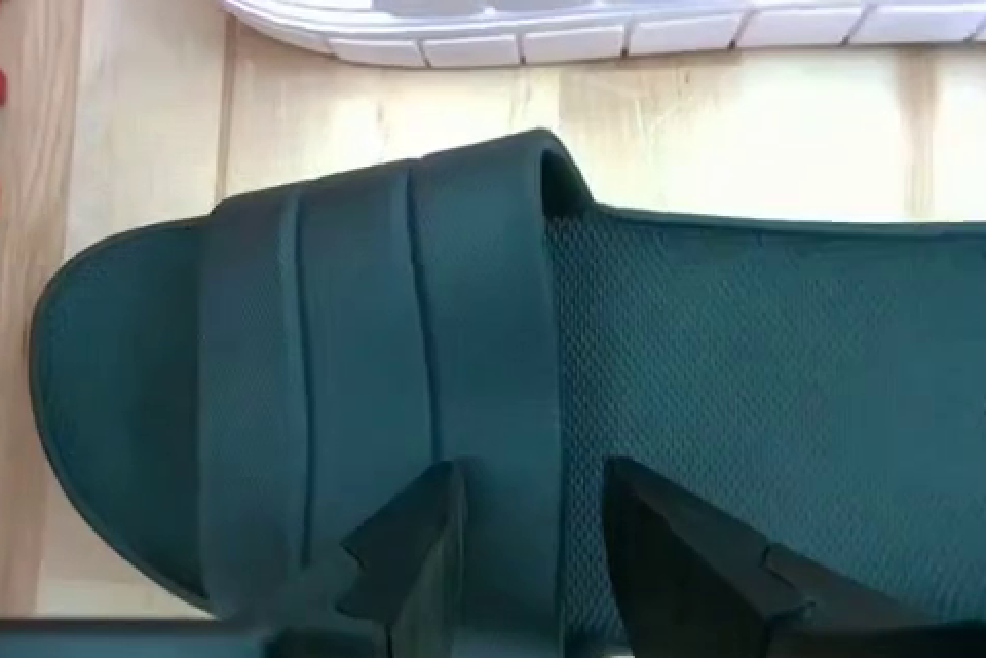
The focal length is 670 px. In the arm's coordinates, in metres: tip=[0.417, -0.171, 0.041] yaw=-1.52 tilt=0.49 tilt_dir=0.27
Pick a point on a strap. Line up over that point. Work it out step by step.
Strap: pixel (520, 412)
Spot straight below the gripper: (537, 493)
Offset right in the image ≈ -0.001 m
Offset up in the image ≈ 0.013 m
Image right, in the arm's axes = (cos(yaw), sin(yaw)) = (cos(-1.52), sin(-1.52)) = (0.051, -0.999)
Image up, in the arm's axes = (-sin(yaw), cos(yaw)) = (0.999, 0.051)
Move = offset right · image right + offset up · image up = -0.001 · (0.051, -0.999) + 0.013 · (0.999, 0.051) = (0.013, 0.002) m
New position = tip + move = (0.417, -0.171) + (0.013, 0.002) = (0.430, -0.169) m
Length of the move = √(0.013² + 0.002²) = 0.013 m
Lined up before moving (within 0.02 m)? 0.013 < 0.02, so yes
